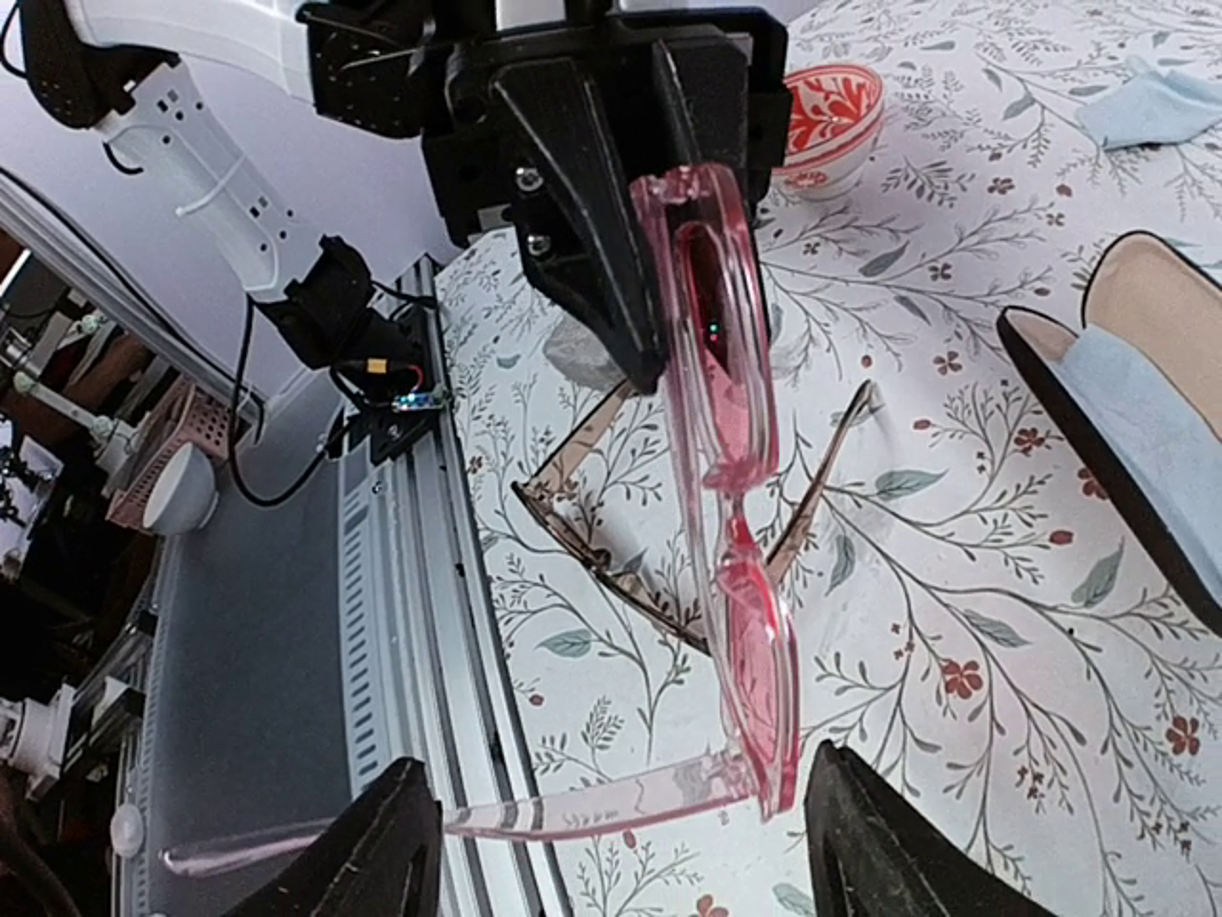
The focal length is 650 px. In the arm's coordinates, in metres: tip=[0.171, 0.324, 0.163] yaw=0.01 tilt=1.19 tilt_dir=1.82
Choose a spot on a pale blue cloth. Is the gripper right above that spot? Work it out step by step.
Pale blue cloth: pixel (1165, 444)
Spot straight below the gripper: (847, 833)
Error right in the image ≈ 0.156 m
Error up in the image ≈ 0.096 m
Image right, in the arm's axes = (cos(yaw), sin(yaw)) = (cos(0.01), sin(0.01)) = (1.000, 0.010)
Image up, in the arm's axes = (-sin(yaw), cos(yaw)) = (-0.010, 1.000)
Move = error right × image right + error up × image up = 0.156 × (1.000, 0.010) + 0.096 × (-0.010, 1.000) = (0.155, 0.098) m
New position = tip + move = (0.171, 0.324) + (0.155, 0.098) = (0.326, 0.422) m
Length of the move = √(0.155² + 0.098²) = 0.183 m
Lined up (within 0.02 m)? 0.183 ≥ 0.02, so no
